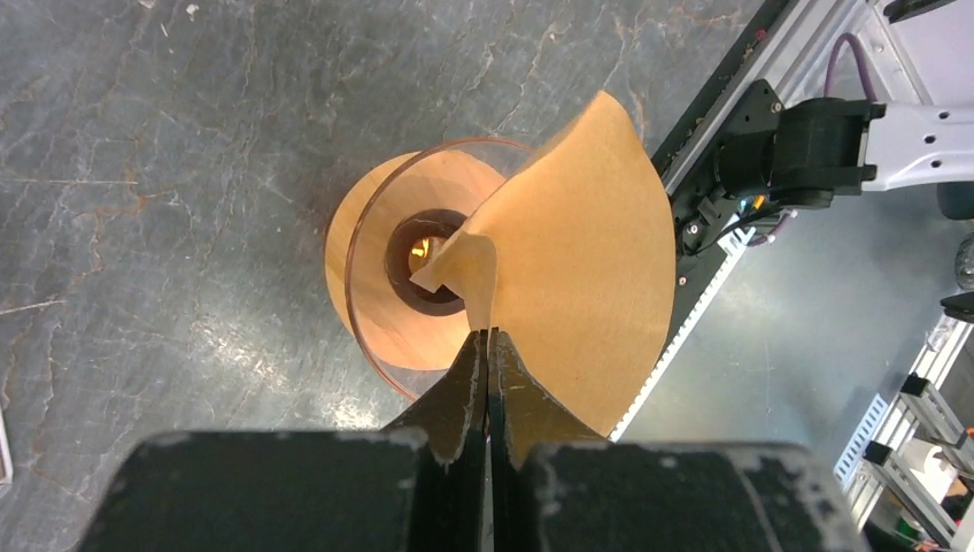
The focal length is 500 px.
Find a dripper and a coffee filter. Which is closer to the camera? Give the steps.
Dripper: at (373, 315), depth ≈ 26.1 cm
Coffee filter: at (574, 265), depth ≈ 16.5 cm
Compare the depths: 16.5 < 26.1
Closer: coffee filter
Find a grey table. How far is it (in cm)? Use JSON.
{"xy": [171, 171], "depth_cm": 33.7}
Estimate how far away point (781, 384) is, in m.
0.600
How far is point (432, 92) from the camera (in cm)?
40.1
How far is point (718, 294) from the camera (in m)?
0.544
